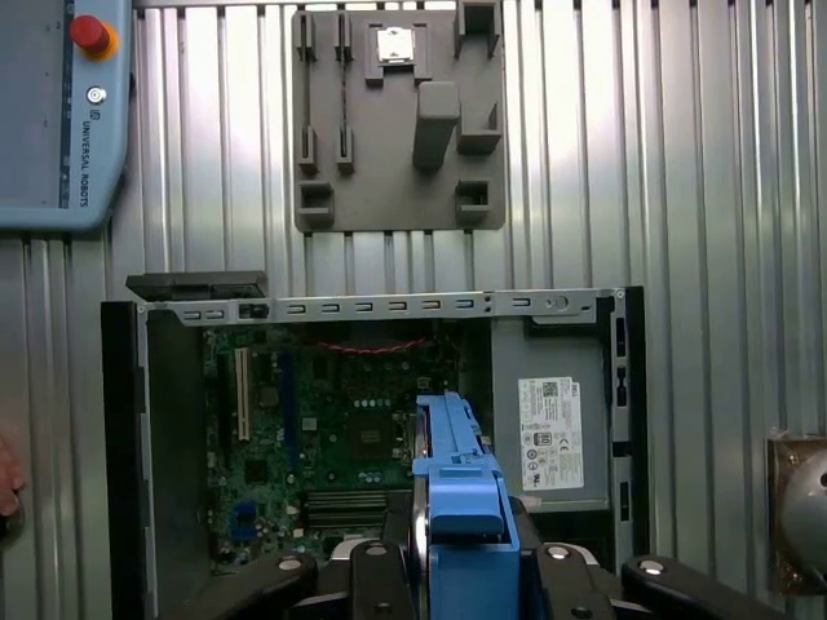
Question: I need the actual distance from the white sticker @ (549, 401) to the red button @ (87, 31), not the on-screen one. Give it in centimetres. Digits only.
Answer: 50

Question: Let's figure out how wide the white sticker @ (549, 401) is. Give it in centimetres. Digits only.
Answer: 4

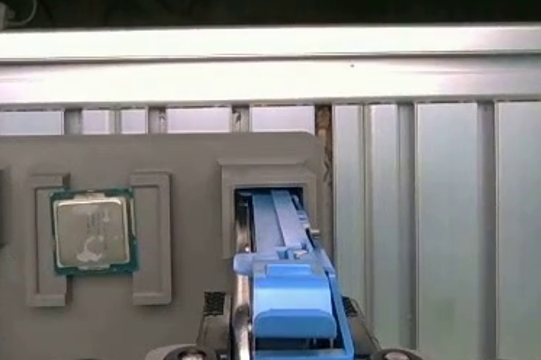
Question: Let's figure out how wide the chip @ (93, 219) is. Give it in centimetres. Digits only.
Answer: 4

